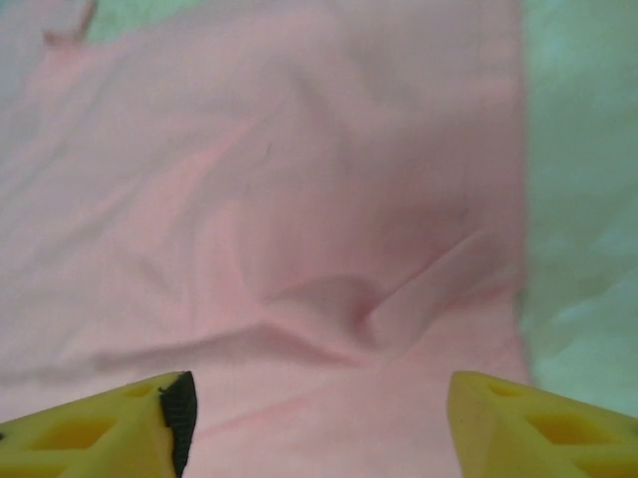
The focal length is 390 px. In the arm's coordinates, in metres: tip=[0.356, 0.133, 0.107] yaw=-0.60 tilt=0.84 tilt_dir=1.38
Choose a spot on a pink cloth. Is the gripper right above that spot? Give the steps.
Pink cloth: pixel (257, 194)
Where the gripper would land: (407, 378)
Gap right in the image ≈ -0.083 m
Gap up in the image ≈ 0.105 m
Image right, in the arm's axes = (cos(yaw), sin(yaw)) = (cos(-0.60), sin(-0.60)) = (0.825, -0.565)
Image up, in the arm's axes = (-sin(yaw), cos(yaw)) = (0.565, 0.825)
Move = gap right × image right + gap up × image up = -0.083 × (0.825, -0.565) + 0.105 × (0.565, 0.825) = (-0.009, 0.134) m
New position = tip + move = (0.356, 0.133) + (-0.009, 0.134) = (0.347, 0.267) m
Distance to move = √((-0.009)² + 0.134²) = 0.134 m
Lined up (within 0.02 m)? 0.134 ≥ 0.02, so no
